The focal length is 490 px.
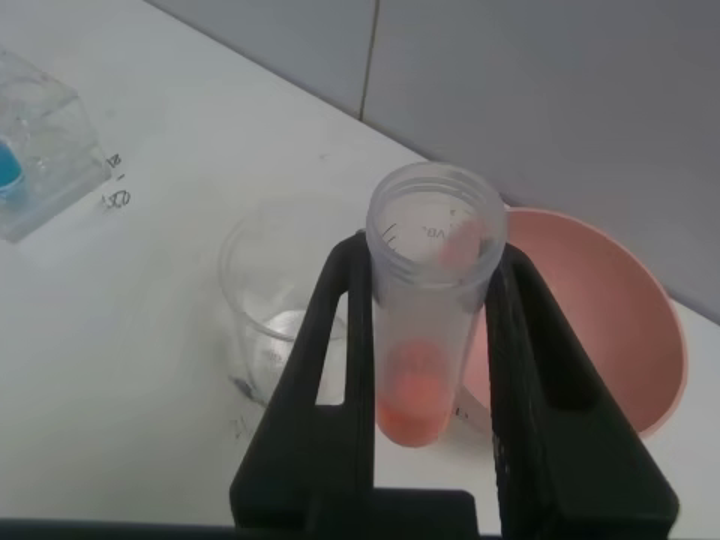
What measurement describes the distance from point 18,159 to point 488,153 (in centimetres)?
32.7

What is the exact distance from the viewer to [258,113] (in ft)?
1.42

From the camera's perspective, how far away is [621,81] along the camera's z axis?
29.4 centimetres

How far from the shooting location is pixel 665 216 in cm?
33.6

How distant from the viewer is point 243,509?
6.7 cm

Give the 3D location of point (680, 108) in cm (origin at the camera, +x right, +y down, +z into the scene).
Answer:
(19.5, -9.8, 28.4)

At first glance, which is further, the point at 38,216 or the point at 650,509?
the point at 38,216

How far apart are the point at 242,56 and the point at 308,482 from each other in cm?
47.9

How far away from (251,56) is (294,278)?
0.25 metres

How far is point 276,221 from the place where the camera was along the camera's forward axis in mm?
368

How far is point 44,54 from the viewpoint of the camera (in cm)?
44.1

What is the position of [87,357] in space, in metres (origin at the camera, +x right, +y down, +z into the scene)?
(-0.161, 0.052, 0.296)

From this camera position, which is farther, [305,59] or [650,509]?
[305,59]

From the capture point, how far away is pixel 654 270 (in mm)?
370

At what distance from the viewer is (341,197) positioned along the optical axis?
38.9 centimetres

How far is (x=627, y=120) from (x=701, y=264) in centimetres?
12.6

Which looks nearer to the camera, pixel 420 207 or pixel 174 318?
pixel 420 207
